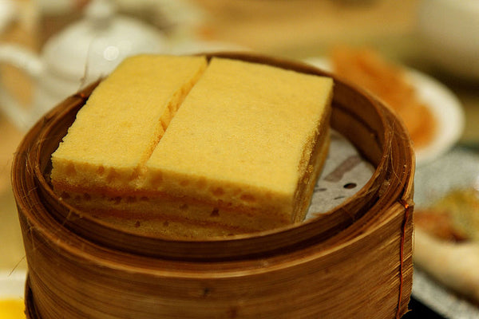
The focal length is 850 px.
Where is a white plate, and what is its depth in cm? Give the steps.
Location: (437, 108)
Edges: (311, 57), (460, 134)
Size in the image = √((460 − 311)² + (134 − 57)²) = 168 px
Actual size ≈ 11.5 cm
Depth = focal length × actual size / size in the image = 850 × 11.5 / 168 = 58.2 cm
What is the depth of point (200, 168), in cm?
31.6
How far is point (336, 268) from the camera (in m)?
0.31
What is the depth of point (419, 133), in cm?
56.4
